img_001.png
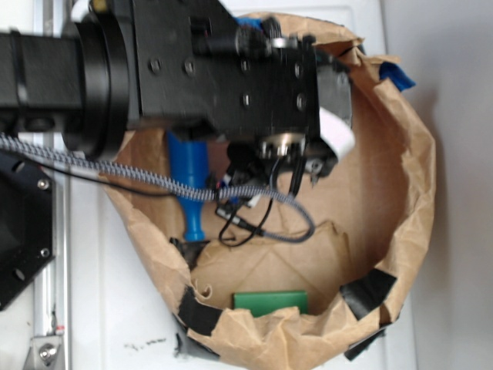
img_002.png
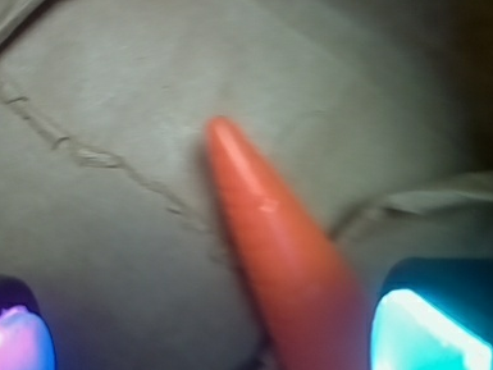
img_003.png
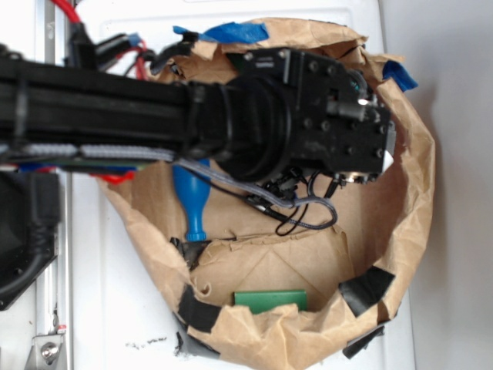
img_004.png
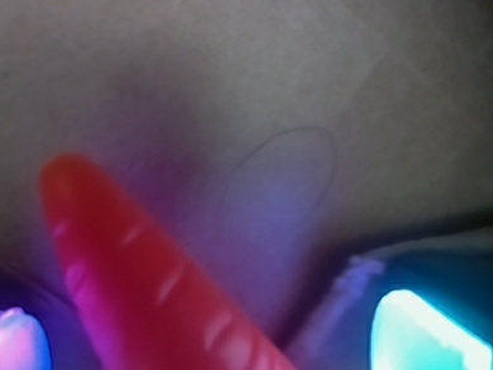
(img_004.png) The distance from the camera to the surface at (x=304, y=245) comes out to 7 centimeters.
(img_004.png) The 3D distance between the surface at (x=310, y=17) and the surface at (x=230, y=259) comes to 4 centimeters.
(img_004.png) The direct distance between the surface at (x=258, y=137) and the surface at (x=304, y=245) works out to 2 centimeters.
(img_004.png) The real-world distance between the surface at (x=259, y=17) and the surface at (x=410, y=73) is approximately 3 centimeters.
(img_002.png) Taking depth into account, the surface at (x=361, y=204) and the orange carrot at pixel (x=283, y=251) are 4 centimeters apart.
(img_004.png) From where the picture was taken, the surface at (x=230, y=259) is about 7 centimeters away.
